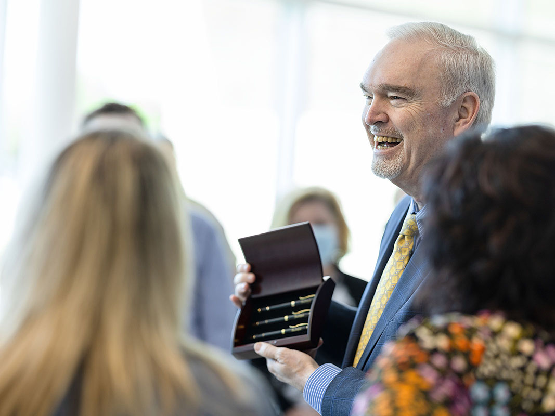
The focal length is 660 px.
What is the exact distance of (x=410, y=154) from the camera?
1.99 metres

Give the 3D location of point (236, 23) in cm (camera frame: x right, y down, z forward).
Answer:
(-34, -155, 554)

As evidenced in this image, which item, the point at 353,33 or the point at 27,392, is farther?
the point at 353,33

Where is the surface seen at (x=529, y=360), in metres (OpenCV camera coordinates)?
(0.40, 0.24, 1.03)

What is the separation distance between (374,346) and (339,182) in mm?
4217

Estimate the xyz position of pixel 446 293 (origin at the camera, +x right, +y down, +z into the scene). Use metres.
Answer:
(0.29, 0.15, 1.15)

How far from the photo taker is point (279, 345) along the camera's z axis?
1.84 meters

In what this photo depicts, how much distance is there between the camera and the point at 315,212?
3829mm

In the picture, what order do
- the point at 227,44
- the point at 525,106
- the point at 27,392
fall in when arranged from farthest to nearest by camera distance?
the point at 525,106 → the point at 227,44 → the point at 27,392

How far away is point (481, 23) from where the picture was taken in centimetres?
622

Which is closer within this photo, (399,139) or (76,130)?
(399,139)

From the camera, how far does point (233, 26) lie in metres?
5.53

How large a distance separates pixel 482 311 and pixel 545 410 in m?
0.18

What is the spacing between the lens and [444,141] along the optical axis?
2.02 m

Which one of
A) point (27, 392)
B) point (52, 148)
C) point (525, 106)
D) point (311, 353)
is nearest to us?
point (27, 392)

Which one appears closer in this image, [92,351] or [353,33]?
[92,351]

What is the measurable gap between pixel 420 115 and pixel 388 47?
264mm

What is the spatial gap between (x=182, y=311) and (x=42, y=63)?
3815mm

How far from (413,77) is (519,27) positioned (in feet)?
16.2

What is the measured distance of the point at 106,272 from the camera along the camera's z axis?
3.51 feet

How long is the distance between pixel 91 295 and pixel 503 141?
739 mm

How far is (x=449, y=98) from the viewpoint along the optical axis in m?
2.01

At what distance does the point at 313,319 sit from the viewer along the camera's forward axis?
184 centimetres
